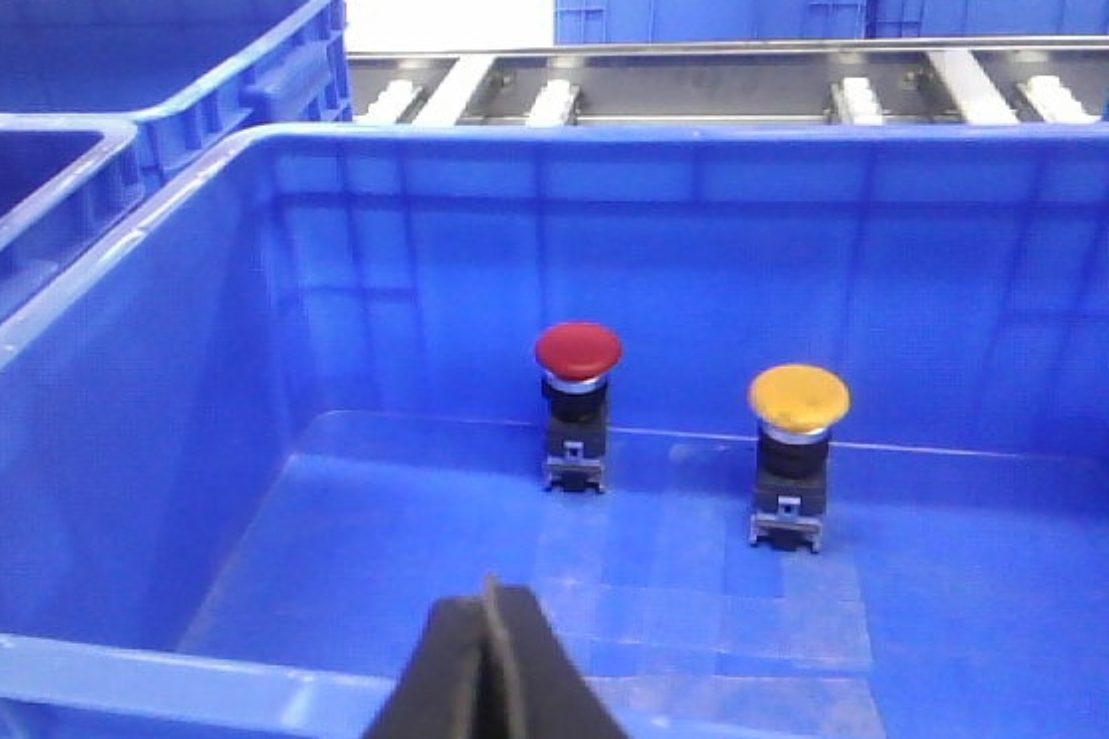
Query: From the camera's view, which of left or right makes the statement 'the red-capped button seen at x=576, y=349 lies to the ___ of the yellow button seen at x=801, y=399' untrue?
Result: Right.
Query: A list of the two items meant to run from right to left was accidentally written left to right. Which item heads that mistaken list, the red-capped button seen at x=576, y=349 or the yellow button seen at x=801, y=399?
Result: The red-capped button.
